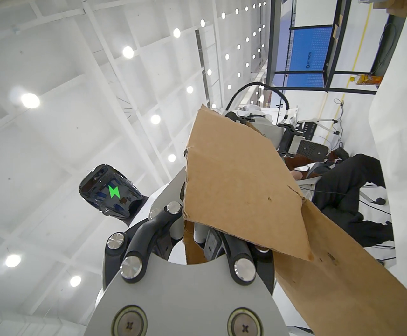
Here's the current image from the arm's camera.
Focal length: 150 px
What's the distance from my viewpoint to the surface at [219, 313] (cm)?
approximately 6.0 cm
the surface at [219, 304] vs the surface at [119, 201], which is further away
the surface at [119, 201]
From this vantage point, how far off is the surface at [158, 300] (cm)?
approximately 6.2 cm
